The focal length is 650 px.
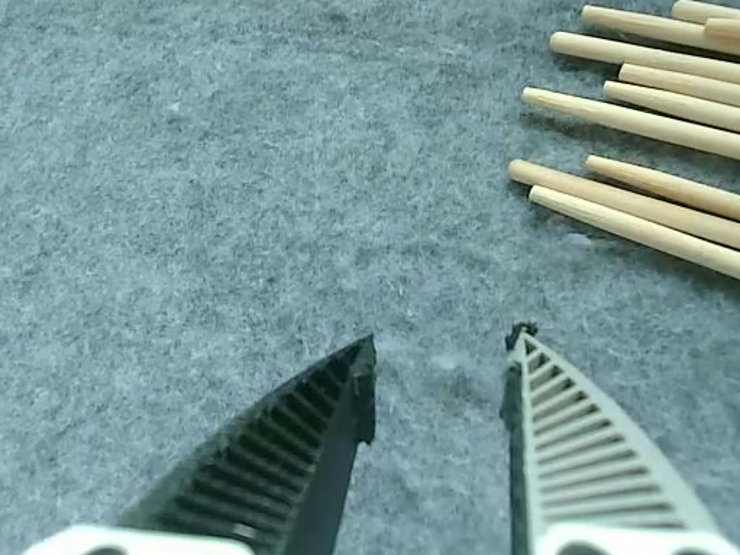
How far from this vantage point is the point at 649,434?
0.145 m

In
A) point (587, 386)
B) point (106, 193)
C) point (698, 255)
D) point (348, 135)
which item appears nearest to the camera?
point (587, 386)

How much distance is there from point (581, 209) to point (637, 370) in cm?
4.1

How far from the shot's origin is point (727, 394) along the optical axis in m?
0.143

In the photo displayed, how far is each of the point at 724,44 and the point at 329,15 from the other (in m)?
0.116

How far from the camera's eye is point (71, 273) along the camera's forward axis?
0.676 ft

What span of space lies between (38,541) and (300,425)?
11.7 centimetres

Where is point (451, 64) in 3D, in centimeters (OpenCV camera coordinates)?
(2.4, -6.3, 18.9)

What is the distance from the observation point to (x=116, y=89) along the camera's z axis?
0.738ft

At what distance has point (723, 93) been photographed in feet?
0.516

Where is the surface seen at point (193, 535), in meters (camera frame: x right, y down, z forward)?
(-0.022, 0.032, 0.084)

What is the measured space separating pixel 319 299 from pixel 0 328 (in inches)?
4.11

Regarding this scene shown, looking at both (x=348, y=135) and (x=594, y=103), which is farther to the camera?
(x=348, y=135)

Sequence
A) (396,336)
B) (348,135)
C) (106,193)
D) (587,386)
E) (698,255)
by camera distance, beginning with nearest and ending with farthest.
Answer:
(587,386), (698,255), (396,336), (348,135), (106,193)

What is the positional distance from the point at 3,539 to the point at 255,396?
8.0 cm

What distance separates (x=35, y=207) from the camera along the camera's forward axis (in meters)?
0.219

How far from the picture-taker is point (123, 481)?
18.0 cm

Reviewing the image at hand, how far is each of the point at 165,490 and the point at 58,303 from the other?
0.133 meters

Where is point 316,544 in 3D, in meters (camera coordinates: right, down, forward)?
(-0.008, 0.038, 0.097)

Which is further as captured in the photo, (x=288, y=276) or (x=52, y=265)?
(x=52, y=265)

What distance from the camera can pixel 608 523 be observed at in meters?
0.084

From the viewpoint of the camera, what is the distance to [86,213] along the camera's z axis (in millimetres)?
212

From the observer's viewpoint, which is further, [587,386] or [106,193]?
[106,193]
